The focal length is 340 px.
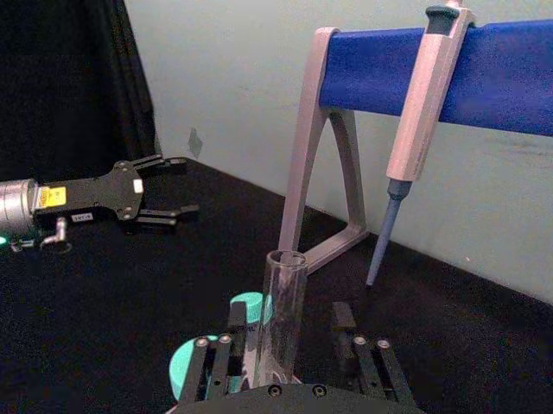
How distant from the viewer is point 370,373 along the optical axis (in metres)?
0.12

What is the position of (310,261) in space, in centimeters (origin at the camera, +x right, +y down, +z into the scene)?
(4.5, 6.8, 42.4)

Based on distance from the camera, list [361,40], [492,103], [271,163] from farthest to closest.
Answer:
[271,163] > [361,40] > [492,103]

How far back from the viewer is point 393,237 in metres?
0.48

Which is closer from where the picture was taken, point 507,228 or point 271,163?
point 507,228

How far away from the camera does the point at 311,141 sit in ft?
1.14

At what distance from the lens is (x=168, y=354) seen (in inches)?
12.64

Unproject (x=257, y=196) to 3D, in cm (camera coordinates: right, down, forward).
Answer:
(-3.3, -2.1, 63.8)

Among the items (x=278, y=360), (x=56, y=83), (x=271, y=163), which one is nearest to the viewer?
(x=278, y=360)

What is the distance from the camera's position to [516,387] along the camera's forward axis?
276 millimetres

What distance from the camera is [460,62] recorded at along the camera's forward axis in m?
0.24

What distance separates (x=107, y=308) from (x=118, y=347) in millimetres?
67

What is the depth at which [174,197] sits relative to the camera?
0.65 metres

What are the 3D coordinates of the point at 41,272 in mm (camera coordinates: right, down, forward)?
(-309, 88, 448)

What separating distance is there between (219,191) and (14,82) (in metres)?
0.53

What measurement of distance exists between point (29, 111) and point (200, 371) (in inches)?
35.25

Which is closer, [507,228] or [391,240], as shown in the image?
[507,228]

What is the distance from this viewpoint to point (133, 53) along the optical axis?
853mm

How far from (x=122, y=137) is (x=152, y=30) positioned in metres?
0.29

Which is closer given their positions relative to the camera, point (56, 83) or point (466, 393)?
point (466, 393)

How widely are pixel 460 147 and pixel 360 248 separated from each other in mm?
176

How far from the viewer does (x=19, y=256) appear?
0.49 m

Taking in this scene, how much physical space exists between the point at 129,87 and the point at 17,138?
28.1 centimetres
